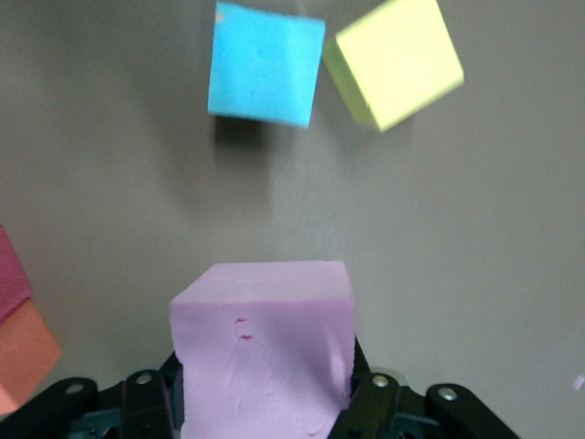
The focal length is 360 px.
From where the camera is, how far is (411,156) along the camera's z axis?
29.4 centimetres

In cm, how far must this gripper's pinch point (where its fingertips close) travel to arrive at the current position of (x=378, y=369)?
23.9

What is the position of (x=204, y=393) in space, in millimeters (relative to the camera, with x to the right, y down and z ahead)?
(-30, 57, 117)

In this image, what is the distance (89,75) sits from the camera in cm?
24.4

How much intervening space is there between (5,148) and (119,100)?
0.292 ft

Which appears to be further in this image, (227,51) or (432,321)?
(432,321)

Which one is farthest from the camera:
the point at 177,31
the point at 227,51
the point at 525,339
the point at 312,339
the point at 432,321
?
the point at 525,339

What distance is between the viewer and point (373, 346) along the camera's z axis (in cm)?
35.4

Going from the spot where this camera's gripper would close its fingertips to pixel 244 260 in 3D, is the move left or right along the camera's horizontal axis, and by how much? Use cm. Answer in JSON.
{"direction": "left", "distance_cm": 3.4}

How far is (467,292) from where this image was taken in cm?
34.7

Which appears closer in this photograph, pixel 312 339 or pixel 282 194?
pixel 312 339

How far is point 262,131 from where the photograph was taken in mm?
272

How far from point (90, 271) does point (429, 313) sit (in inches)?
12.25

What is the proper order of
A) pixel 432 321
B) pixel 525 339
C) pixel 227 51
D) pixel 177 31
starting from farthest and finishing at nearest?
1. pixel 525 339
2. pixel 432 321
3. pixel 177 31
4. pixel 227 51

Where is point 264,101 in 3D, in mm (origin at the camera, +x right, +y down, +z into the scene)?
(-18, -73, 210)

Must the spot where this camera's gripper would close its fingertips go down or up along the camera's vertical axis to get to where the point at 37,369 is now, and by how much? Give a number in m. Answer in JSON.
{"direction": "down", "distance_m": 0.057}

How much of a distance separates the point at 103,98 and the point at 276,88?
133 millimetres

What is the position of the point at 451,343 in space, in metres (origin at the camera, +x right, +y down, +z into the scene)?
(0.161, 0.124, 0.365)

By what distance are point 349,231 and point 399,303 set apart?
9.3 centimetres

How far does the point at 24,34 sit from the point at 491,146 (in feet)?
1.169

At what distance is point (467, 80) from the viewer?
278 millimetres

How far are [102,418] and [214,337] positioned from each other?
38 mm

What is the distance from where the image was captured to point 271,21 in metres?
0.197

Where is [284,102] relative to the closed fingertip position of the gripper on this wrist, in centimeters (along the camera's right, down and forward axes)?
(0.4, -13.4, 4.7)

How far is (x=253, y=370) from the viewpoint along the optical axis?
0.375 feet

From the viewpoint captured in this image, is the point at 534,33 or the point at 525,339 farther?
the point at 525,339

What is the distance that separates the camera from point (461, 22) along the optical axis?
264 mm
